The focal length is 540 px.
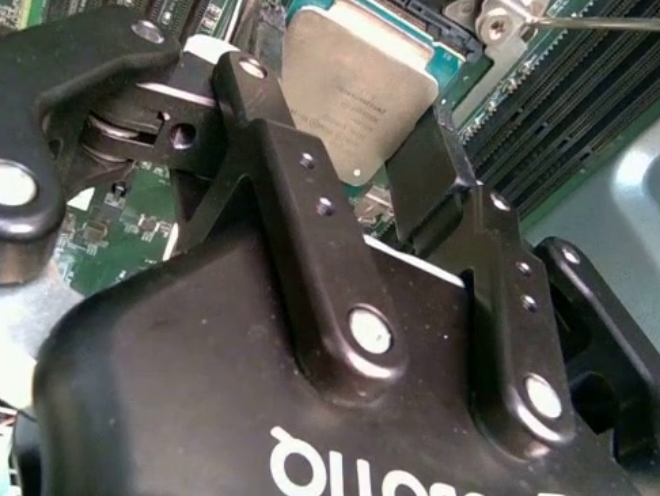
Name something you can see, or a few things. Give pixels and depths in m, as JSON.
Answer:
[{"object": "cpu", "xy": [364, 75], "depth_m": 0.131}]

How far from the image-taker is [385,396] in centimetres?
6.4

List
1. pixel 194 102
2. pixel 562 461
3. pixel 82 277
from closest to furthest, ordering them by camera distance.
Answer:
pixel 562 461, pixel 194 102, pixel 82 277

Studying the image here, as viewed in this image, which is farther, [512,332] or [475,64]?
[475,64]

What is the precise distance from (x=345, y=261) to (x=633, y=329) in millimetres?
65

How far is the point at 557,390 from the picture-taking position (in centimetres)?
7.4

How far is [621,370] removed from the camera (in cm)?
9.6

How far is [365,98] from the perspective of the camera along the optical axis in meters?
0.135

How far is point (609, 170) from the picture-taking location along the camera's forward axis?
18.3cm

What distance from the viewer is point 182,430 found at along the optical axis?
0.049m

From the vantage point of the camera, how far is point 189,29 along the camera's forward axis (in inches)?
5.45

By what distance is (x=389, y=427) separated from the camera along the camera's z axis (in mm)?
61

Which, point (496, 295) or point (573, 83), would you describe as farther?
point (573, 83)

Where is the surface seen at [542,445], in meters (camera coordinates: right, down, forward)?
(0.026, 0.024, 0.067)

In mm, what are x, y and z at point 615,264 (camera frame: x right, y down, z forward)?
(87, 5, 171)

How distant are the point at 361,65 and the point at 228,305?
0.086 metres

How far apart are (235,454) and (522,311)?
52mm
